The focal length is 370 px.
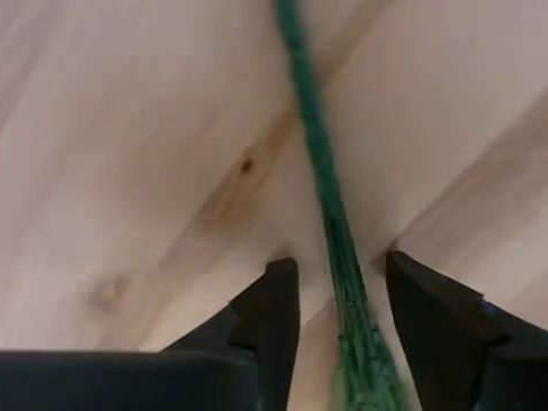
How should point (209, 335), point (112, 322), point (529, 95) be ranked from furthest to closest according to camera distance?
point (112, 322), point (529, 95), point (209, 335)

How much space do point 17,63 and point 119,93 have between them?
20 mm

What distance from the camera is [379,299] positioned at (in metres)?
0.11

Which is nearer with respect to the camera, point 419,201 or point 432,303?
point 432,303

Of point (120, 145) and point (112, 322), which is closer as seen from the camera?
point (120, 145)

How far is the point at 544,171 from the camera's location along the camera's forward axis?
91mm

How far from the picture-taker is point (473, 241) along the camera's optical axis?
101 mm

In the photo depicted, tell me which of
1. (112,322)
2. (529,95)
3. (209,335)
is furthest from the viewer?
(112,322)

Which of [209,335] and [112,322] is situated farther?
[112,322]

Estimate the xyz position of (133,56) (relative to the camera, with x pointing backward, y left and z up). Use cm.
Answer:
(-8.0, 2.9, 3.1)

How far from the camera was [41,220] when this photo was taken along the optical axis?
9.7 centimetres

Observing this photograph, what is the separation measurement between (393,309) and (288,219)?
1.45 inches

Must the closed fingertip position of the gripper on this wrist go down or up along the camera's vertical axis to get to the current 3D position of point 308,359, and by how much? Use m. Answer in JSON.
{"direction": "down", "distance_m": 0.030}

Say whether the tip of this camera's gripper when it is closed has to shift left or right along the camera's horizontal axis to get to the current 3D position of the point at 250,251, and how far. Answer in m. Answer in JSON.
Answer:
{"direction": "left", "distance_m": 0.026}

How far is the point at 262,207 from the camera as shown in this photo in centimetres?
9.5

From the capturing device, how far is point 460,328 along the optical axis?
0.200 ft

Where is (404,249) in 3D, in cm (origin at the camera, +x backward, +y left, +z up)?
(-10.2, -3.7, -1.2)

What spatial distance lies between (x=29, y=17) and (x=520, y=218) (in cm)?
12.6

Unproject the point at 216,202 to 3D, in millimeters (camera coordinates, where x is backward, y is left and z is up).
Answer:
(-95, 14, 1)

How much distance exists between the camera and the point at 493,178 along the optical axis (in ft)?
0.30

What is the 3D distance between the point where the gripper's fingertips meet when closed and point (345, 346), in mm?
27

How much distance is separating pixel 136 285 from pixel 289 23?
0.257ft

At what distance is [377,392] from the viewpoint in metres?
0.12

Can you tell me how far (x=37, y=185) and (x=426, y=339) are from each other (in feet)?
0.32

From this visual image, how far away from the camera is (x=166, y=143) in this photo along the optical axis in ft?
0.29

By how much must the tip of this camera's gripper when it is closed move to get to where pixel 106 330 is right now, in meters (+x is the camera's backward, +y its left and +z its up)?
(-0.005, 0.069, -0.017)

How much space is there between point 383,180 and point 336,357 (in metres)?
0.06
